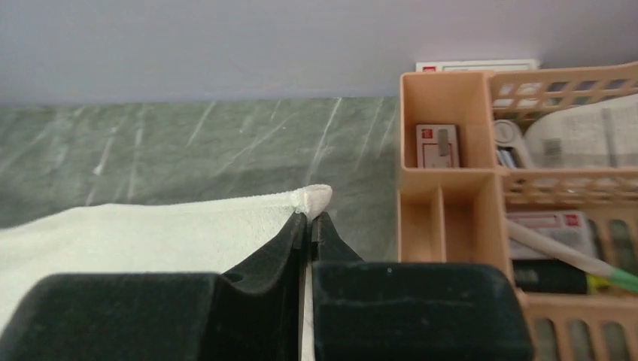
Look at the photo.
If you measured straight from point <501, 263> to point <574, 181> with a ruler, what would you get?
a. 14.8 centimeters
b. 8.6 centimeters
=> b. 8.6 centimeters
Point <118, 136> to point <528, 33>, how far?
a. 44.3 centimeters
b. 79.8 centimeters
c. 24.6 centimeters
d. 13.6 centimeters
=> a. 44.3 centimeters
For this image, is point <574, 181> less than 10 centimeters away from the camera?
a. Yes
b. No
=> b. No
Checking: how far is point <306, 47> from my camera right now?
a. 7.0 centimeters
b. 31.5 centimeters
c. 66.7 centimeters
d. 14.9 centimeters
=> b. 31.5 centimeters
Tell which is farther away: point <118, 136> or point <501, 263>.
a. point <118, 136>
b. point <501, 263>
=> a. point <118, 136>
